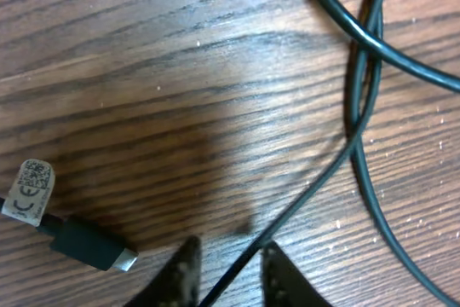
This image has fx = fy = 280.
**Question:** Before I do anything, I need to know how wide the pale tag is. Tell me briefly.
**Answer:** Just about 11 millimeters.

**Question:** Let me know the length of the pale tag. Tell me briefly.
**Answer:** 19 millimeters.

